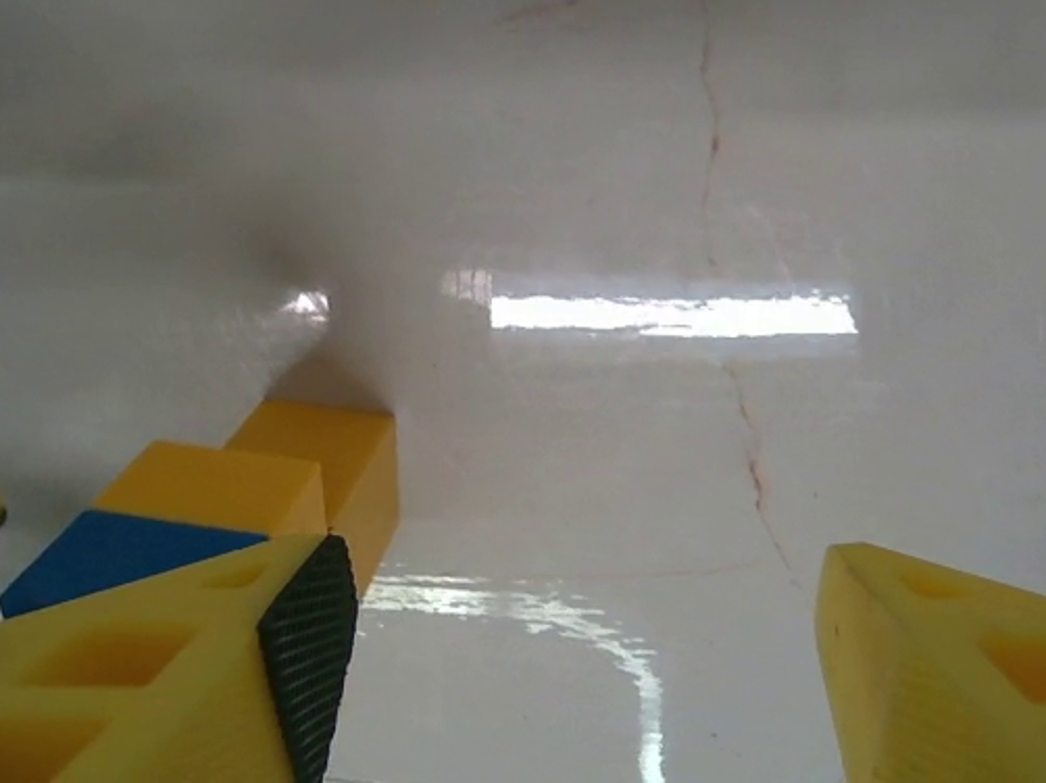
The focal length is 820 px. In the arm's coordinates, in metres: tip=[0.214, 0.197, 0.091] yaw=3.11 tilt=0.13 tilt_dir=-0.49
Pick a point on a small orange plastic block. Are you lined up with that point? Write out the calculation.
Small orange plastic block: at (253, 492)
Spot straight below the gripper: (627, 298)
Offset right in the picture ≈ -0.058 m
Offset up in the picture ≈ -0.016 m
Picture right, in the arm's axes = (cos(yaw), sin(yaw)) = (cos(3.11), sin(3.11)) = (-1.000, 0.032)
Picture up, in the arm's axes = (-sin(yaw), cos(yaw)) = (-0.032, -1.000)
Move = offset right × picture right + offset up × picture up = -0.058 × (-1.000, 0.032) + (-0.016) × (-0.032, -1.000) = (0.059, 0.014) m
Goal = tip + move = (0.214, 0.197) + (0.059, 0.014) = (0.273, 0.211) m
Length of the move = √(0.059² + 0.014²) = 0.061 m
Lined up (within 0.02 m)? 0.061 ≥ 0.02, so no
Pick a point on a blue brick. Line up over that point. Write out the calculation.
Blue brick: at (101, 552)
Spot straight below the gripper: (627, 298)
Offset right in the picture ≈ -0.074 m
Offset up in the picture ≈ -0.016 m
Picture right, in the arm's axes = (cos(yaw), sin(yaw)) = (cos(3.11), sin(3.11)) = (-1.000, 0.032)
Picture up, in the arm's axes = (-sin(yaw), cos(yaw)) = (-0.032, -1.000)
Move = offset right × picture right + offset up × picture up = -0.074 × (-1.000, 0.032) + (-0.016) × (-0.032, -1.000) = (0.075, 0.014) m
Goal = tip + move = (0.214, 0.197) + (0.075, 0.014) = (0.289, 0.211) m
Length of the move = √(0.075² + 0.014²) = 0.076 m
Lined up to begin with (within 0.02 m)? 0.076 ≥ 0.02, so no
